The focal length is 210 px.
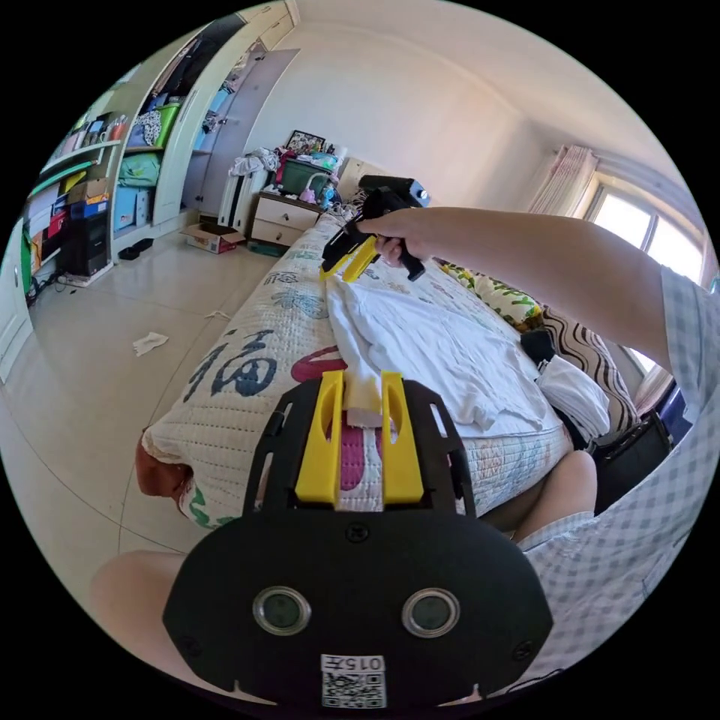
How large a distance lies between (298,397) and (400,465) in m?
0.06

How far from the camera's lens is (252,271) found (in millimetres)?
1248

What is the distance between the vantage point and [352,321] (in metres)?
0.28

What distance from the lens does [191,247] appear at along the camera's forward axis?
45.67 inches

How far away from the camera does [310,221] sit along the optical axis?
1.40m

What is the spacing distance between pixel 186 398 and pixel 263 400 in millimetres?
71

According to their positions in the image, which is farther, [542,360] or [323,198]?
[323,198]

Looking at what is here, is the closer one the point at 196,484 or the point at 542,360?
the point at 196,484

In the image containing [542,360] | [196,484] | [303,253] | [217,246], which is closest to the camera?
[196,484]

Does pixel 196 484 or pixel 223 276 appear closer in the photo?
pixel 196 484

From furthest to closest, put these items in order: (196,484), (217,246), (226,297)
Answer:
(217,246)
(226,297)
(196,484)

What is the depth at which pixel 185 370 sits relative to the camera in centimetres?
58.7

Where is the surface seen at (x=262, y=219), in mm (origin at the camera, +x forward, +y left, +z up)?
(1329, 806, 1168)

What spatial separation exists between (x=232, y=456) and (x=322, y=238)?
2.764ft

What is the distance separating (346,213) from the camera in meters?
1.39

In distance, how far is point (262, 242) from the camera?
1475mm

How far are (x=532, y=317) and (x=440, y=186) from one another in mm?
1634

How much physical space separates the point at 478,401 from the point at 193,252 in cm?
192.2

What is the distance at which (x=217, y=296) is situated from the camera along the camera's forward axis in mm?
918

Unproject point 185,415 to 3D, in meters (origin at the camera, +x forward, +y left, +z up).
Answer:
(0.123, 0.136, -0.038)

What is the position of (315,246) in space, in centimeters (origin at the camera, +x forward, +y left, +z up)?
(59.6, 15.2, 37.7)

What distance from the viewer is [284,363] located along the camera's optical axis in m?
0.18
